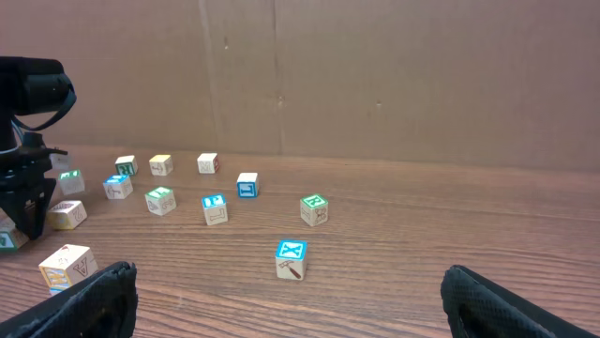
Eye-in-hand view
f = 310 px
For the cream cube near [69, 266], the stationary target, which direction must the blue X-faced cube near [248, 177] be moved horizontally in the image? left
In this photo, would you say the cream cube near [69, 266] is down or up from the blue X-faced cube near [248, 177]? down
